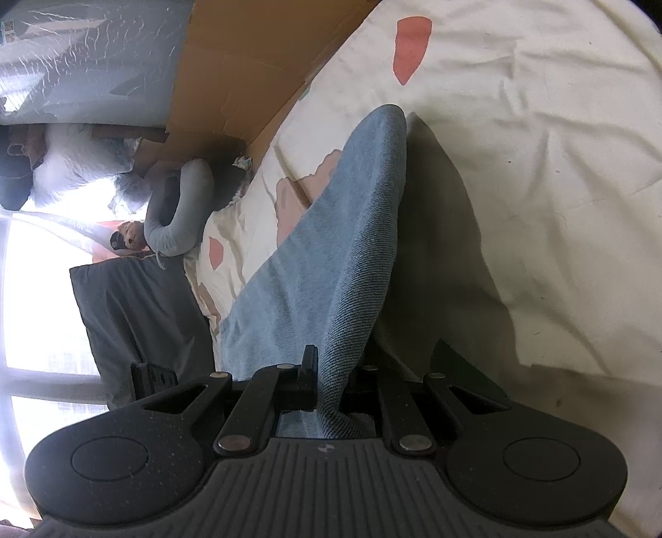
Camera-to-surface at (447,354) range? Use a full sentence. The camera sees the surface at (447,354) at a depth of 18.1 cm.
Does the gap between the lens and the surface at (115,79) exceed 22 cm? Yes
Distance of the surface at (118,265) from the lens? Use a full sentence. Relative to the camera, the surface at (118,265) sits at a depth of 72.3 cm.
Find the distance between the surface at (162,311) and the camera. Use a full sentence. The distance between the lens and the surface at (162,311) is 74.5 cm.
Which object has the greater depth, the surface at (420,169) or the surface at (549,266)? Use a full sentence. Between the surface at (420,169) and the surface at (549,266), the more distant from the lens is the surface at (420,169).
